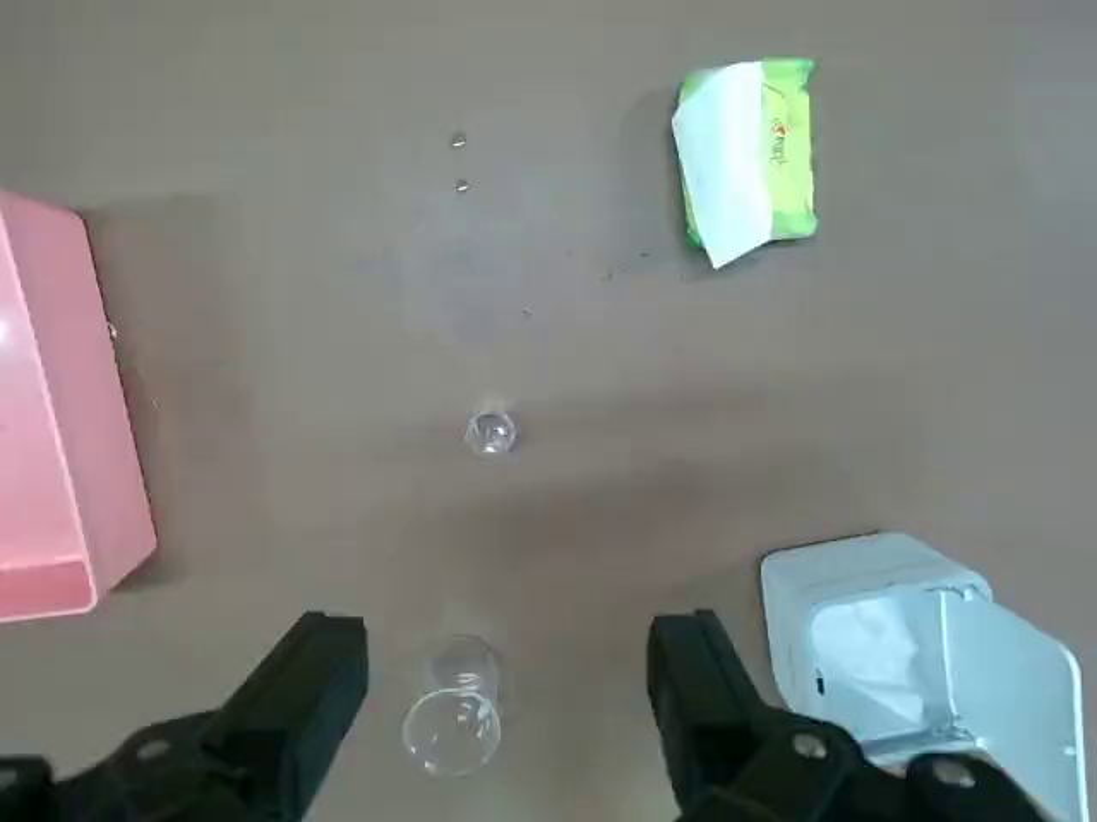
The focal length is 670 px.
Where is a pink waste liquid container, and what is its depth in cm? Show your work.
Position in the image: (65, 346)
Endpoints: (77, 218), (77, 612)
Span in pixels = 612 - 218 = 394 px
Physical span ~ 31.7 cm
Depth = focal length * physical span / span in pixels = 670 * 31.7 / 394 = 53.9 cm
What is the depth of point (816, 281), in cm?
57.5
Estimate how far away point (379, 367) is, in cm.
57.8
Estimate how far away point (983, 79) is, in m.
0.550
